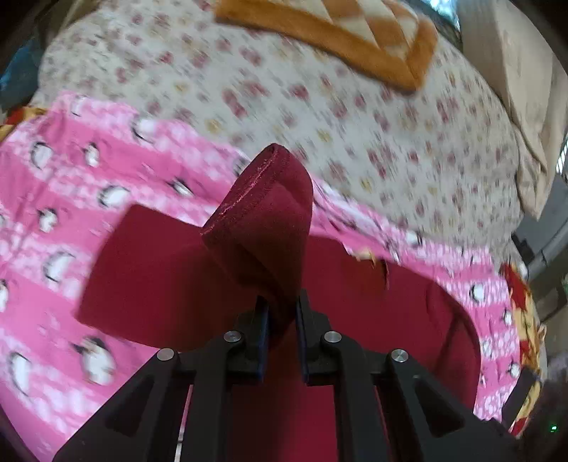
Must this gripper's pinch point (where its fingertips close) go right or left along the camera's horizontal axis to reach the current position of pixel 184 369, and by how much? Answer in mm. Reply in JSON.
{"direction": "left", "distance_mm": 34}

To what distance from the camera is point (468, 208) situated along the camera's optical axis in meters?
0.404

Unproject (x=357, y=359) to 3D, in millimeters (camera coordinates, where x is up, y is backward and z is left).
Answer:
(-41, -62, -25)

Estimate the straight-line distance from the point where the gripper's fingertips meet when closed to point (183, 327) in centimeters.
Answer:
10.5

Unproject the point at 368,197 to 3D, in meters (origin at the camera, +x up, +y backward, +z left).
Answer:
(0.067, -0.338, -0.140)

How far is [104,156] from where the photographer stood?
0.245 m

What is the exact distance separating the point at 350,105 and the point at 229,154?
0.225 meters

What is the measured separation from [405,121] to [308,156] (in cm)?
22.1

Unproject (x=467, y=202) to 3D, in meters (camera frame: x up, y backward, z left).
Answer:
(0.090, -0.403, -0.464)

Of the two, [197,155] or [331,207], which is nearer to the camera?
[197,155]

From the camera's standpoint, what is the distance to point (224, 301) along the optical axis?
0.196m

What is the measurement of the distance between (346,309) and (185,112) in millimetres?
363

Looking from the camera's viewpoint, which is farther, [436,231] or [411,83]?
[436,231]

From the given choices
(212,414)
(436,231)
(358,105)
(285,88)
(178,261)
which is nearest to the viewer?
(212,414)

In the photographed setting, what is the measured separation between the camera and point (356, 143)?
33.1 cm

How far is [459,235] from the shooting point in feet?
1.317

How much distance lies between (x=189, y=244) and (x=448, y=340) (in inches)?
15.65

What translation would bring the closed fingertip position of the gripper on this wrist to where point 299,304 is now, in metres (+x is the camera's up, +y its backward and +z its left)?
(0.003, 0.029, -0.007)

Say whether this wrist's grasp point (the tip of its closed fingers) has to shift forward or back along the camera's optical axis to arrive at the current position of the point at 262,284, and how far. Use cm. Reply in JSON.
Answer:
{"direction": "back", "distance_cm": 3.8}

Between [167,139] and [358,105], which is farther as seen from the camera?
[358,105]

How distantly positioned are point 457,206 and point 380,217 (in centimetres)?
26.2

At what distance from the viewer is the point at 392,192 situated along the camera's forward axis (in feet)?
1.152

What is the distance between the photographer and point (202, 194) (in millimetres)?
296

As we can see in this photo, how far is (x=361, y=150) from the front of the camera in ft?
1.092

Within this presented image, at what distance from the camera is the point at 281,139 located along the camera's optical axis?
0.304 meters

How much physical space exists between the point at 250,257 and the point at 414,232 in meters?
0.390

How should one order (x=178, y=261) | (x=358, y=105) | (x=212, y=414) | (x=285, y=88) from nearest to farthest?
(x=212, y=414), (x=178, y=261), (x=285, y=88), (x=358, y=105)
